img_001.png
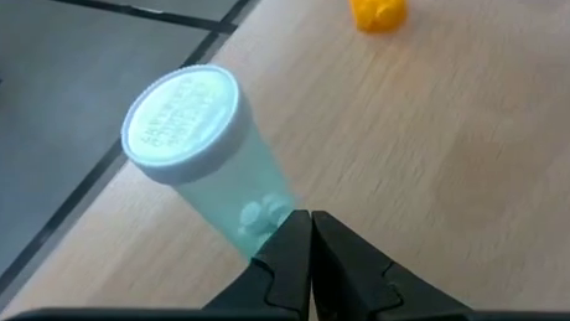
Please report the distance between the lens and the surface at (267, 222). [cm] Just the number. 10.3
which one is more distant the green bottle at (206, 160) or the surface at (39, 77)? surface at (39, 77)
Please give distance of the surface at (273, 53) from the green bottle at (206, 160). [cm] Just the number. 11.7
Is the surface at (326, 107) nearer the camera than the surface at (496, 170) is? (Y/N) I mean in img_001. N.
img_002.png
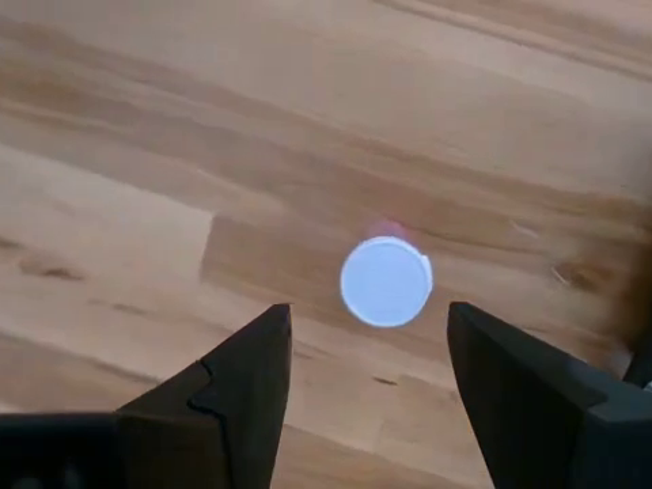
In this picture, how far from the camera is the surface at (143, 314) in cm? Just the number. 20.9
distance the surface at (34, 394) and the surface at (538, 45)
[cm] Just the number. 28.3
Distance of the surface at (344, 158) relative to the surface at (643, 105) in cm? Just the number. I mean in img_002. 11.7
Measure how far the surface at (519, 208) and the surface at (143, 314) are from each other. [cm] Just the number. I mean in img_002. 17.5
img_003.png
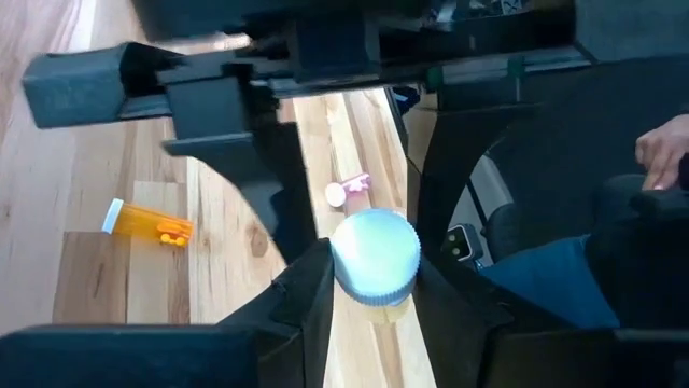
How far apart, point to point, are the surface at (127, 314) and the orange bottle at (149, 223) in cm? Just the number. 7.1
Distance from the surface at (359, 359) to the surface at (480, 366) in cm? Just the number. 31.0
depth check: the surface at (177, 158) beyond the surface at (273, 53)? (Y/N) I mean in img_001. N.
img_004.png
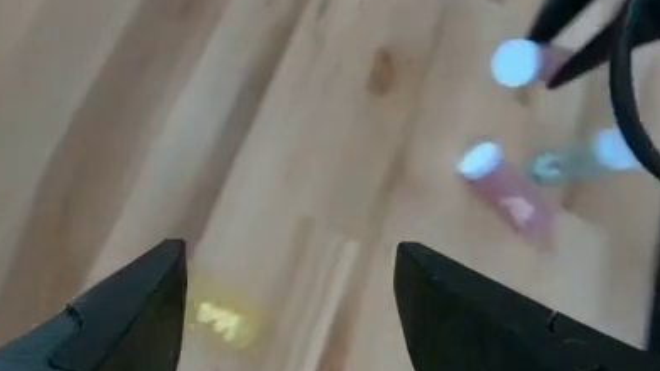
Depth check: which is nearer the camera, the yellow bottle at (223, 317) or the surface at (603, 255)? yellow bottle at (223, 317)
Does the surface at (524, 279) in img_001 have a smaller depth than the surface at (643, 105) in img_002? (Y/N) Y.
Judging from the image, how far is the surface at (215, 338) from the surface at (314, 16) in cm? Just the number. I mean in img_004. 20.2
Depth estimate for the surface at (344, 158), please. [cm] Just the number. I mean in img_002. 18.3
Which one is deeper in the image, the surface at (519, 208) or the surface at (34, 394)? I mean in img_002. surface at (34, 394)
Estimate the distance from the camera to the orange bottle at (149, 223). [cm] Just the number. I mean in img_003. 28.5
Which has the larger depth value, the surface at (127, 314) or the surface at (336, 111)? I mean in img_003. surface at (336, 111)
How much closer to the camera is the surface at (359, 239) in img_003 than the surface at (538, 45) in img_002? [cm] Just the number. 6.7
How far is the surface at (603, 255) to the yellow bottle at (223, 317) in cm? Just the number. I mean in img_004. 27.8
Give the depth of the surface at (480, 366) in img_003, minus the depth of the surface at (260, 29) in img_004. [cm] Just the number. -25.9
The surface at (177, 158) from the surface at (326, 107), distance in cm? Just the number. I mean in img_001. 8.9
